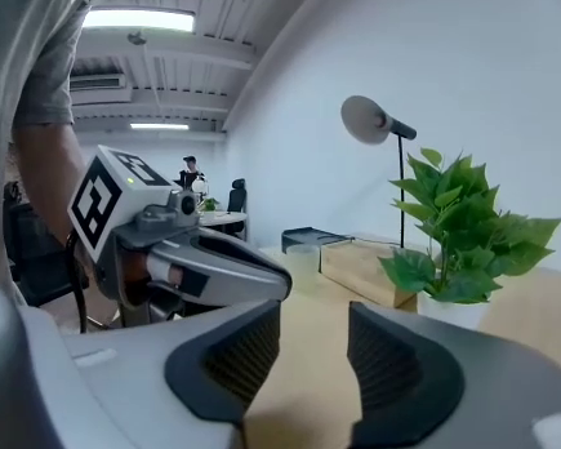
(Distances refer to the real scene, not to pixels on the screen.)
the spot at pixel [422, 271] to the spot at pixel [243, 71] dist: 3.56 m
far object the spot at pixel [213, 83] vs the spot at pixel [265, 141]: the spot at pixel [213, 83]
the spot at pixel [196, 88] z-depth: 3.09 m
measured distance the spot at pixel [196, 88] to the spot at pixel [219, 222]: 3.09 m
